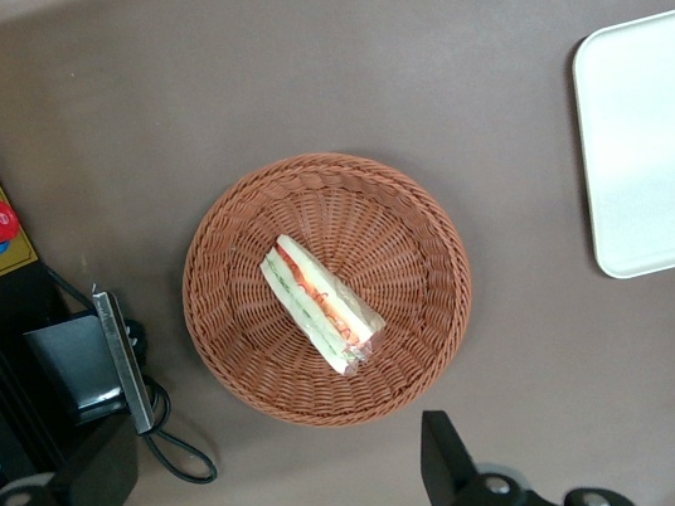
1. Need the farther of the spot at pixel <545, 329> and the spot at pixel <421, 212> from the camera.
The spot at pixel <545, 329> is farther.
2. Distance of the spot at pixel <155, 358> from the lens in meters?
About 0.573 m.
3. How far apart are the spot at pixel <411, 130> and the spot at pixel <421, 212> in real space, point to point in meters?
Estimated: 0.094 m.
